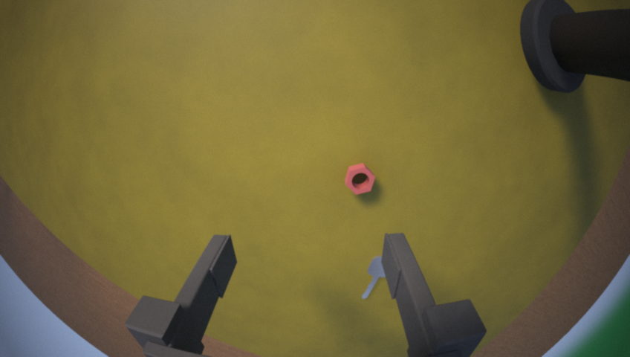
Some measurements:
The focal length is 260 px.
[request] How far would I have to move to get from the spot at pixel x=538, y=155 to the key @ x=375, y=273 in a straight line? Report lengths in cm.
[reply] 19.9 centimetres
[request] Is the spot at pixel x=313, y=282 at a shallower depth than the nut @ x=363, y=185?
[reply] no
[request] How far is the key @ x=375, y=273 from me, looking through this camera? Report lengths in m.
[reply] 0.224 metres
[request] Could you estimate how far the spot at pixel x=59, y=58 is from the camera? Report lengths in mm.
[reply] 154 millimetres
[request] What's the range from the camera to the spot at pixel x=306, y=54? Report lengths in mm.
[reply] 162 millimetres
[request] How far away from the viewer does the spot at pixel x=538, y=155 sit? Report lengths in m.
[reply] 0.178 metres
